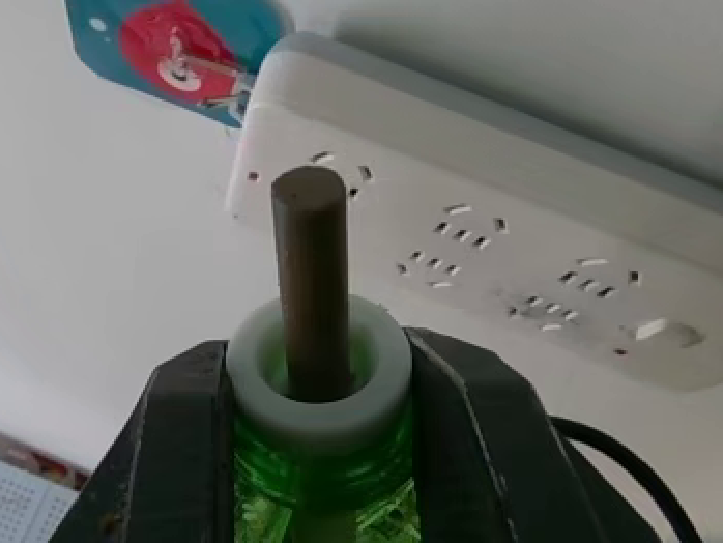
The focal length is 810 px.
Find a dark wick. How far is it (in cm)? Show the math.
Pixel: (309, 266)
Edges: (308, 166), (314, 400)
Size in the image = sqrt((314 - 308)**2 + (400 - 166)**2) = 234 px
Physical size ~ 2.5 cm
Distance = focal length * physical size / size in the image = 810 * 2.5 / 234 = 8.7 cm
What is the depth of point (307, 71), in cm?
21.5
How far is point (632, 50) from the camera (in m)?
0.20
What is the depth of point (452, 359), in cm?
8.5
